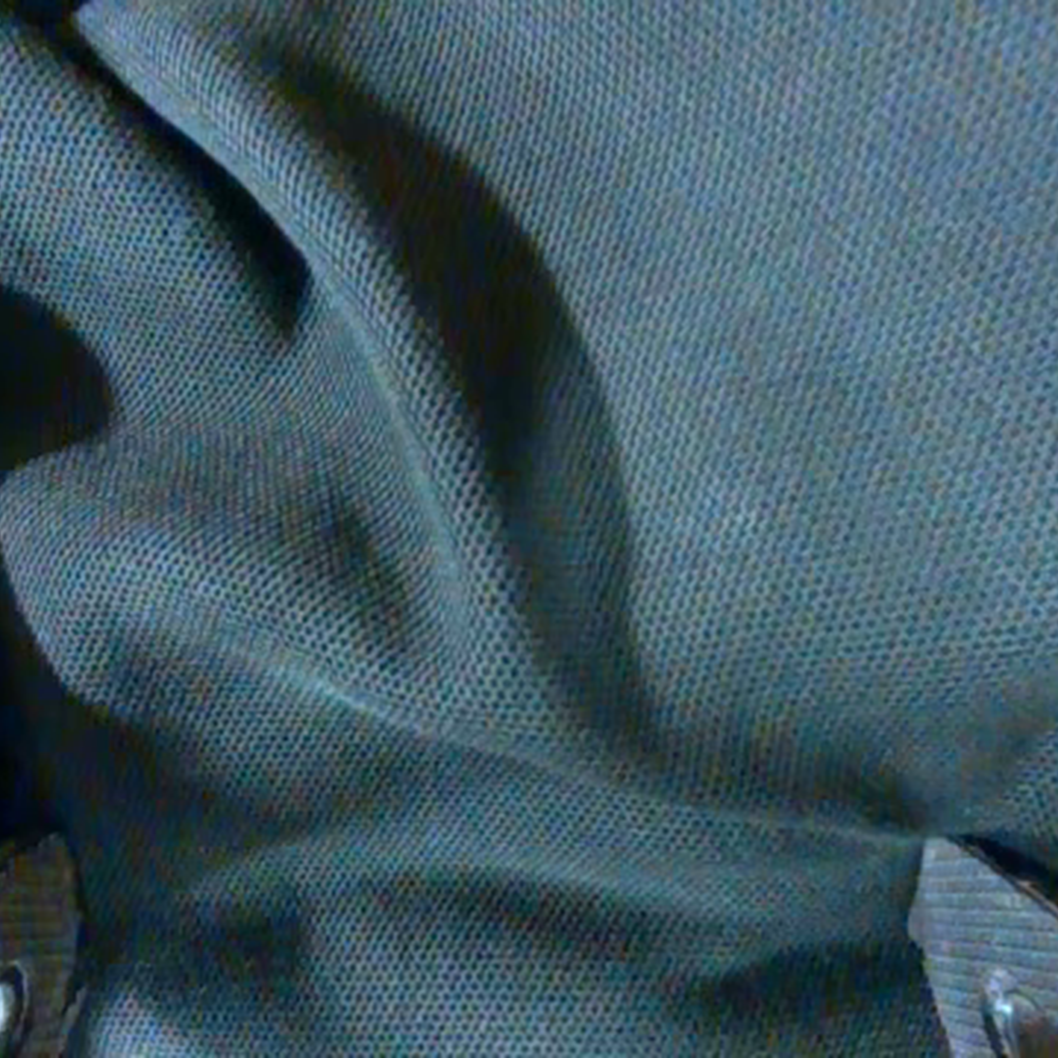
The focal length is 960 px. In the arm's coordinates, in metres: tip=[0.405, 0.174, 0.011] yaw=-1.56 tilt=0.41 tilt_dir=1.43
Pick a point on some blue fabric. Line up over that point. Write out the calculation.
Blue fabric: at (489, 468)
Where the gripper would land: (547, 833)
Error right in the picture ≈ -0.008 m
Error up in the picture ≈ 0.038 m
Picture right, in the arm's axes = (cos(yaw), sin(yaw)) = (cos(-1.56), sin(-1.56)) = (0.011, -1.000)
Picture up, in the arm's axes = (-sin(yaw), cos(yaw)) = (1.000, 0.011)
Move = error right × picture right + error up × picture up = -0.008 × (0.011, -1.000) + 0.038 × (1.000, 0.011) = (0.038, 0.008) m
Target = tip + move = (0.405, 0.174) + (0.038, 0.008) = (0.443, 0.182) m
Length of the move = √(0.038² + 0.008²) = 0.039 m
Lined up already (within 0.02 m)? 0.039 ≥ 0.02, so no
